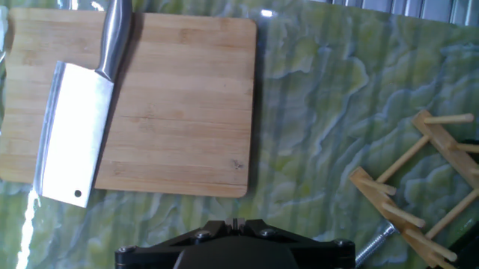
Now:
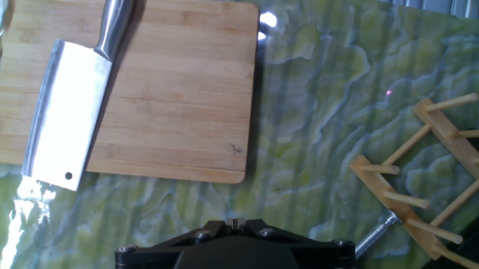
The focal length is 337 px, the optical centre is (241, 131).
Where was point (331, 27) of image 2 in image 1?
[329, 39]
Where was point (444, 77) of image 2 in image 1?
[443, 87]
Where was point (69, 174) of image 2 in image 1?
[78, 192]
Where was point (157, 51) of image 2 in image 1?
[157, 69]
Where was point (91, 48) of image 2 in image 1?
[93, 70]
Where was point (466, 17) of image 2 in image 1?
[466, 25]
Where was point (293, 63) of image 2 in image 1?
[291, 76]
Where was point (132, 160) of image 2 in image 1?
[138, 177]
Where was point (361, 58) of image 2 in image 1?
[359, 70]
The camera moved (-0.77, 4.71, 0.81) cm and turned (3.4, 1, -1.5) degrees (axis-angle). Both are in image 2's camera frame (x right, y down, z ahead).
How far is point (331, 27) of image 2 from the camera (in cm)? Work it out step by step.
Match in image 1: (329, 39)
Lens distortion: small
Without the rotation = (329, 39) rotated by (-3.4, -1, 1.5) degrees = (324, 63)
Disparity in y = 63 - 27 = 36 px
Pixels from centre = 63 - 131 = -68 px
Depth = (focal length * move down - pixels from centre * move ahead) / disparity = (337 * 4.71 - (-68) * 0.81) / 36 = (1587.27 - (-55.08)) / 36 = 1642.35 / 36 = 45.6 cm
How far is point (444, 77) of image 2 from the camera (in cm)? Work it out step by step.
Match in image 1: (443, 87)
Lens distortion: small
Without the rotation = (443, 87) rotated by (-3.4, -1, 1.5) degrees = (435, 113)
Disparity in y = 113 - 77 = 36 px
Pixels from centre = 113 - 131 = -18 px
Depth = (focal length * move down - pixels from centre * move ahead) / disparity = (337 * 4.71 - (-18) * 0.81) / 36 = (1587.27 - (-14.58)) / 36 = 1601.85 / 36 = 44.5 cm
